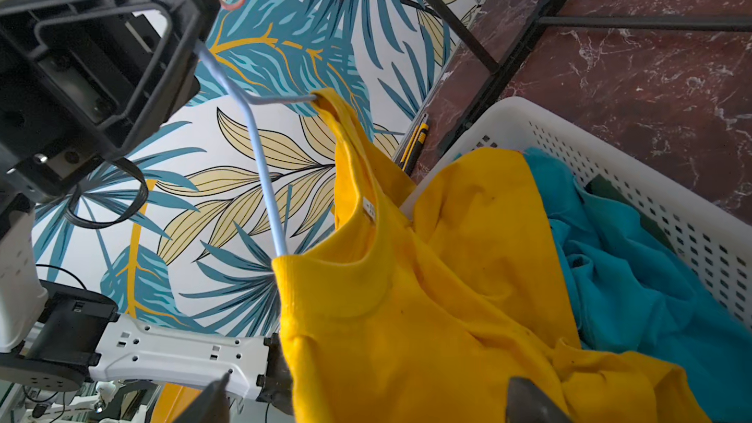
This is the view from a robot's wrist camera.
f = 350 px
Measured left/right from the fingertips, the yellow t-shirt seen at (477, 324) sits seven centimetres to the right.
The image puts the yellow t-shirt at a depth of twenty-three centimetres.
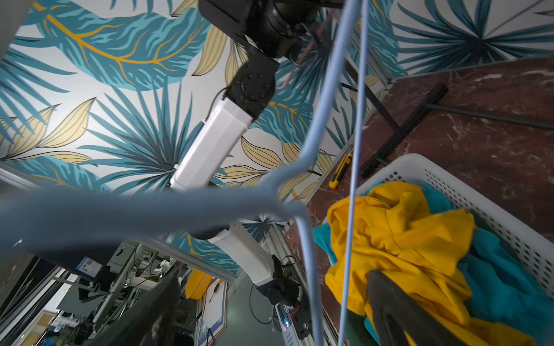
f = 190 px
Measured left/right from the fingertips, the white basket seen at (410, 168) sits twenty-nine centimetres to the right.
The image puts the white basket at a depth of forty-one centimetres.
